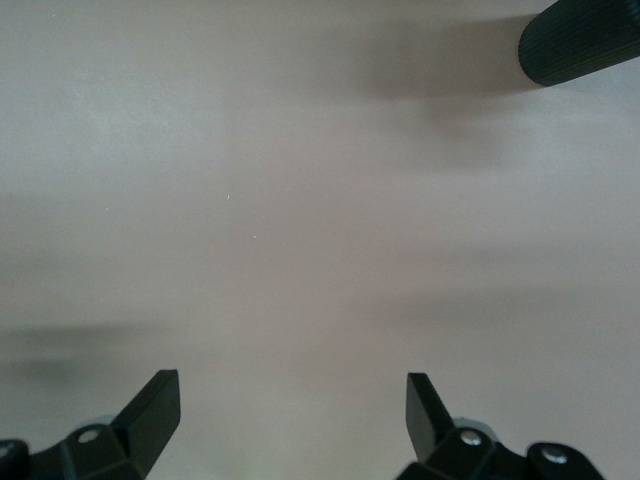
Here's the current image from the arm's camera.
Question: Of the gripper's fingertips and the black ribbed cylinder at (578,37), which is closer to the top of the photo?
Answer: The black ribbed cylinder at (578,37).

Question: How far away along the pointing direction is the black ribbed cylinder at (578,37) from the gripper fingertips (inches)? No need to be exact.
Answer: ~10 in.

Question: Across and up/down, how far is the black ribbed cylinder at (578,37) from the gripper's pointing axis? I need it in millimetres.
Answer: 273 mm right, 239 mm up.

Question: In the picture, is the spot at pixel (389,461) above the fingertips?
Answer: No.

